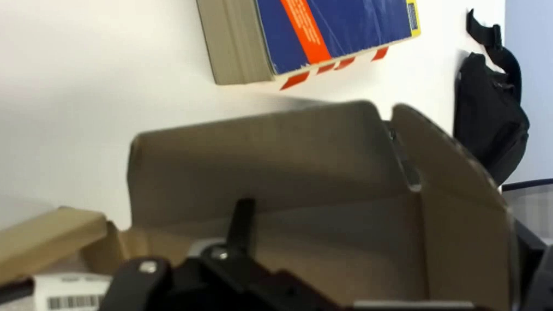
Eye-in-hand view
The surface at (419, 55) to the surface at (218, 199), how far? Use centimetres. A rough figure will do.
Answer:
Somewhere around 46 centimetres.
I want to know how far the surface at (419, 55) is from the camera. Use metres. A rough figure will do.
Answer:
I'd estimate 0.54 metres.
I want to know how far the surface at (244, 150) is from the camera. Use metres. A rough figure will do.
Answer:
It's about 0.16 metres away.
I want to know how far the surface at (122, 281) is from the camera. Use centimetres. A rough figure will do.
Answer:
The surface at (122, 281) sits about 10 centimetres away.
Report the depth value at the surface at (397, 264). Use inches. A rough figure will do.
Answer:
About 6 inches from the camera.
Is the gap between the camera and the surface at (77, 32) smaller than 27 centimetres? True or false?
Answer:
true
